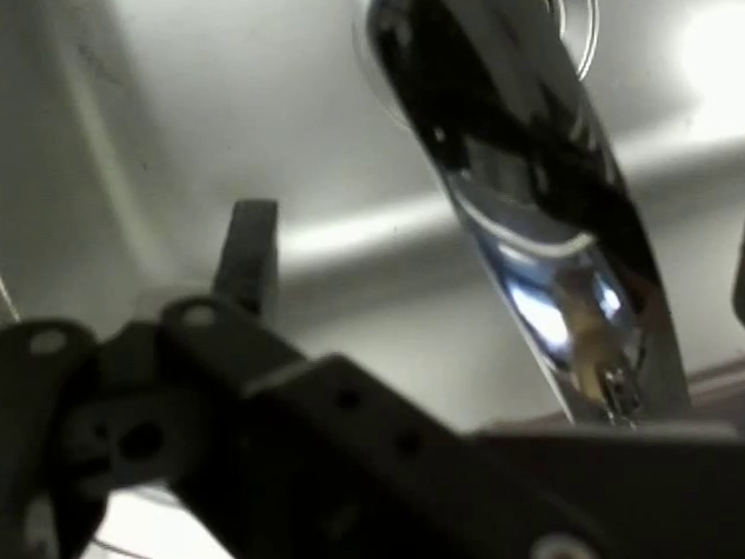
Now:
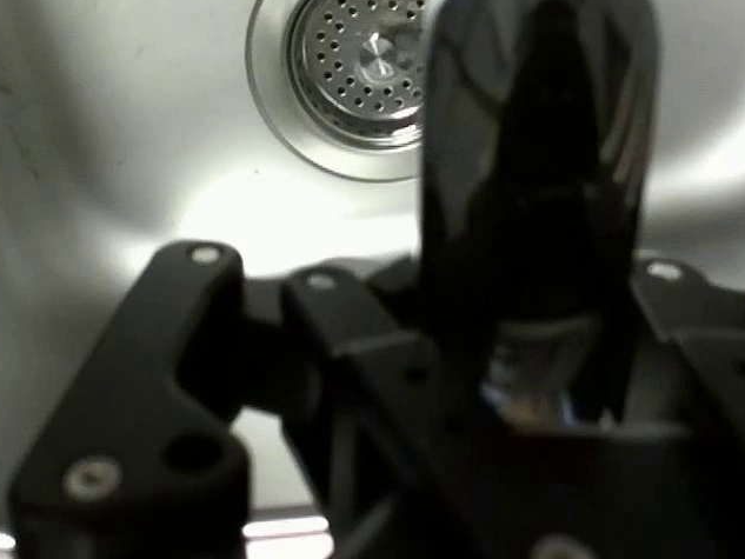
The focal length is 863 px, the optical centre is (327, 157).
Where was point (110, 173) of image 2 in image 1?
[220, 158]
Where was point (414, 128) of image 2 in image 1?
hidden
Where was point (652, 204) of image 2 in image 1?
[722, 141]
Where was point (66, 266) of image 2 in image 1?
[182, 256]
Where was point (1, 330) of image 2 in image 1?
[148, 315]
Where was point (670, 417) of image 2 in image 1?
on the gripper
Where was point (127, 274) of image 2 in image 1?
hidden
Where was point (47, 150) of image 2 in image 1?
[158, 139]
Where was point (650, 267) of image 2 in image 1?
on the gripper
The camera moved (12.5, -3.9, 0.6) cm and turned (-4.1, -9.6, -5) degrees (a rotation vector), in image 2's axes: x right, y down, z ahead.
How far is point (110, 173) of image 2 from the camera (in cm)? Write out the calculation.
Same point in image 1: (220, 158)
Lens distortion: small
Without the rotation = (220, 158) rotated by (4.1, 9.6, 5) degrees = (368, 93)
Disparity in x = 368 - 110 = 258 px
Pixels from centre = 368 - 327 = 41 px
Depth = (focal length * move right - pixels from centre * move ahead) / disparity = (863 * 12.5 - 41 * 0.6) / 258 = (10787.5 - 24.6) / 258 = 10762.9 / 258 = 41.7 cm
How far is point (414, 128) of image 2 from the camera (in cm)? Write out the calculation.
Same point in image 1: hidden, so can't triangulate
Depth by eye ~ 39.7 cm
